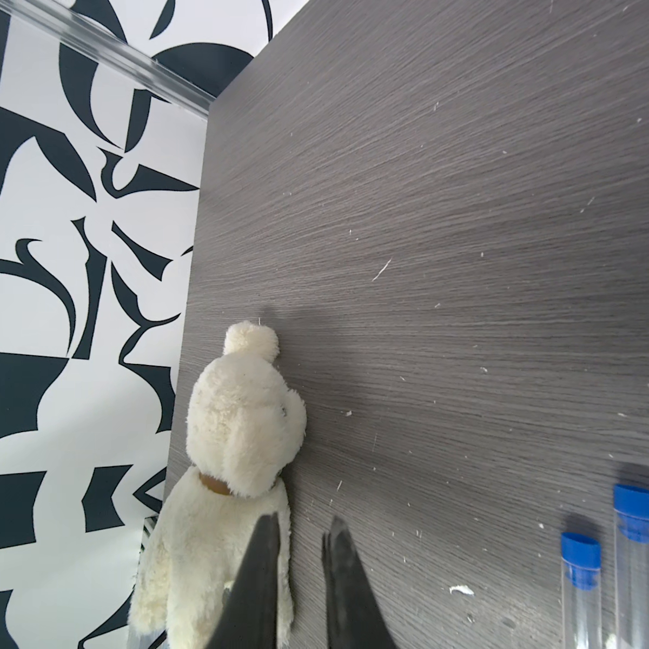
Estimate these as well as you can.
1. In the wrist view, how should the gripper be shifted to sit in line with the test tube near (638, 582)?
0.15 m to the right and 0.08 m down
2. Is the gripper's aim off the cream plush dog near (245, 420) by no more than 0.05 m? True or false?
false
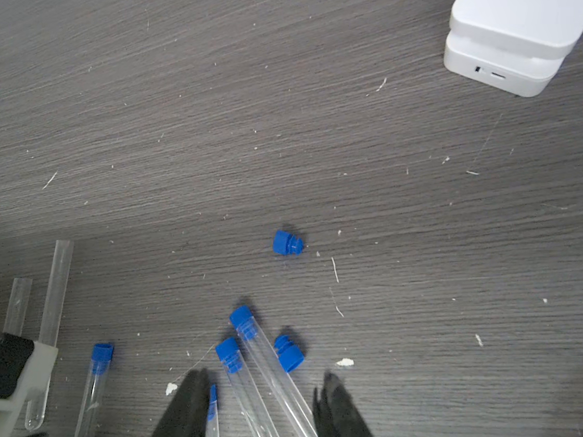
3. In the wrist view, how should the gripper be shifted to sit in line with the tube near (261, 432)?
0.01 m to the left and 0.16 m down
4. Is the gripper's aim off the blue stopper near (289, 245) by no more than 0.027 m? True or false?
false
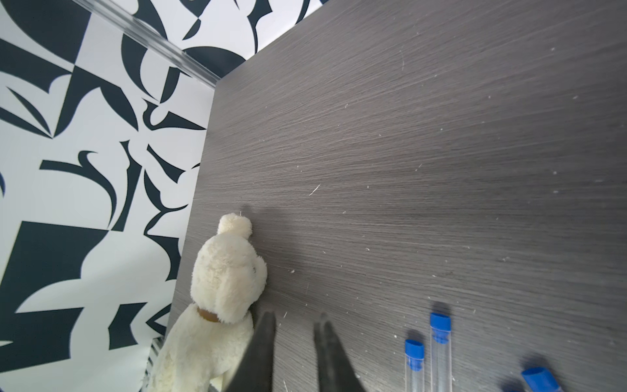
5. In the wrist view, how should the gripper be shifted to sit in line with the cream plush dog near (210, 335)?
0.12 m to the left and 0.19 m down
